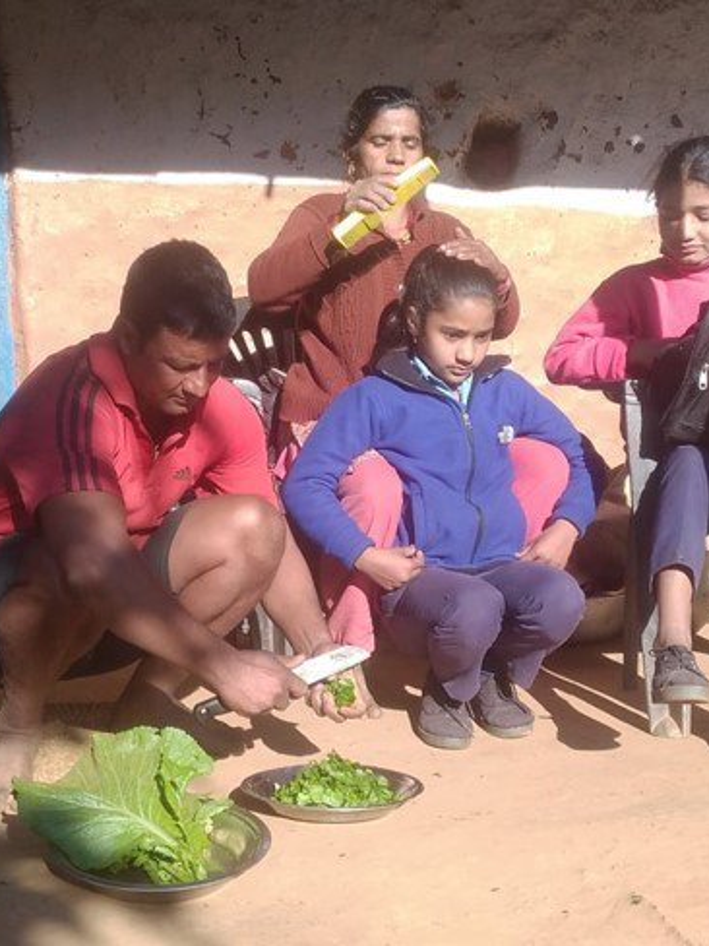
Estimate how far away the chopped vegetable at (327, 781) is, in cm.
322.5
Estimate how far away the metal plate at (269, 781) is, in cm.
326.1
